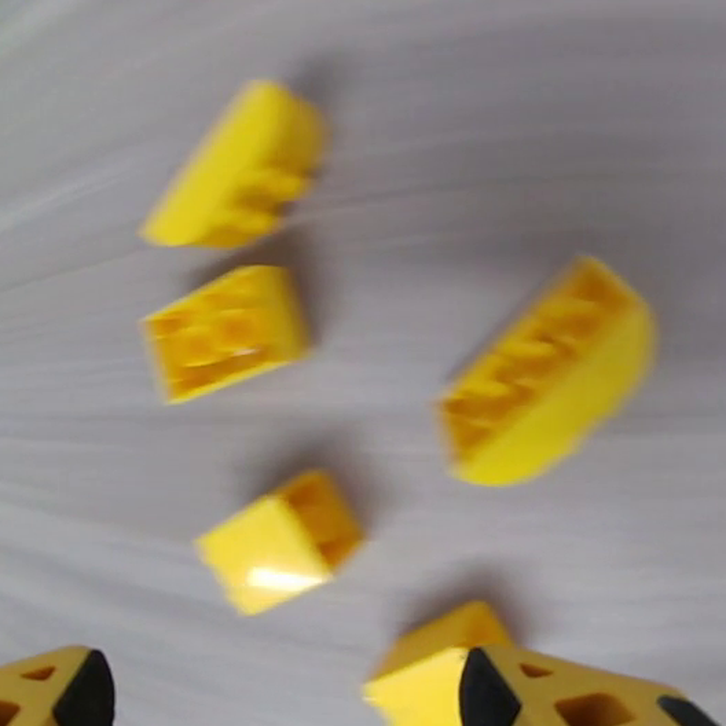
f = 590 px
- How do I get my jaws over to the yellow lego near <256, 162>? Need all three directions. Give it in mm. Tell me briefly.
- Roughly 14 mm left, 71 mm up and 117 mm forward.
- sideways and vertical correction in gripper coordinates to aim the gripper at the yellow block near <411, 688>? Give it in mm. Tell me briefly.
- Go 33 mm right and 71 mm down.
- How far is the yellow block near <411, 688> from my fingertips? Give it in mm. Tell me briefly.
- I estimate 90 mm.
